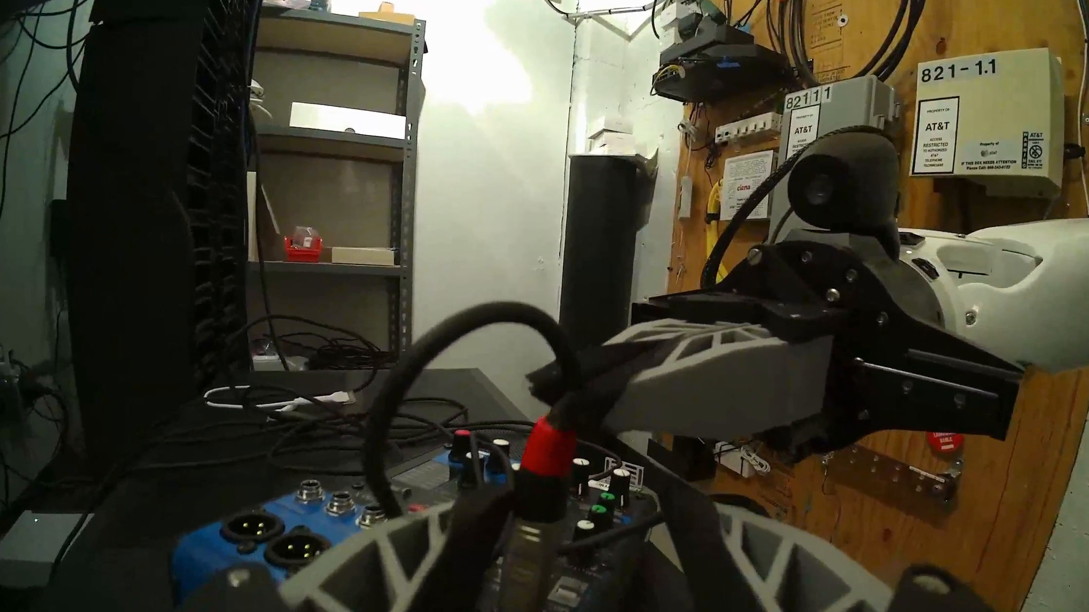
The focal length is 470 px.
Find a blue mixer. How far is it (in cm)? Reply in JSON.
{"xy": [252, 538], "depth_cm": 15.5}
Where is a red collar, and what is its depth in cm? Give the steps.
Location: (546, 447)
Endpoints: (542, 476), (557, 428)
Apparent size = sqrt((557 - 542)^2 + (476 - 428)^2) = 50 px
Physical size: about 1.3 cm
Depth = focal length * physical size / apparent size = 470 * 1.3 / 50 = 12.2 cm
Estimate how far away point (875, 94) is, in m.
0.831
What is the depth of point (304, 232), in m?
1.338
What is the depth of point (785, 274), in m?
0.166
